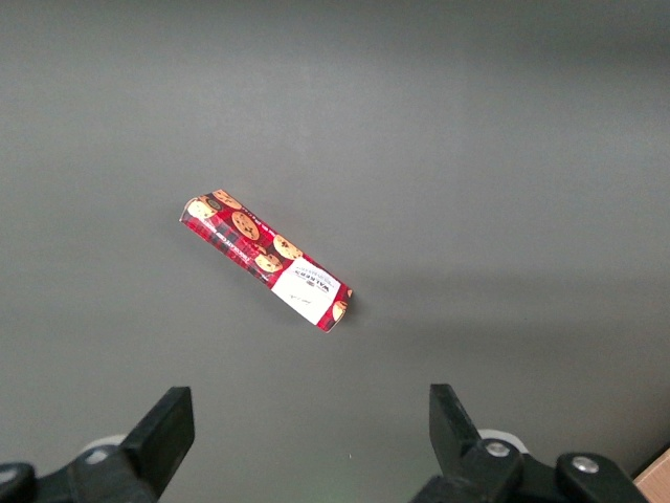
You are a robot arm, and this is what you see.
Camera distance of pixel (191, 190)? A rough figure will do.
about 22 in
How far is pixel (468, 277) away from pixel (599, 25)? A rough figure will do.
about 14 in
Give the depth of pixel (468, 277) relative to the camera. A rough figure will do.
about 23 in
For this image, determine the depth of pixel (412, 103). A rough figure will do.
about 21 in
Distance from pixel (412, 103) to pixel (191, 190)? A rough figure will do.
about 13 in
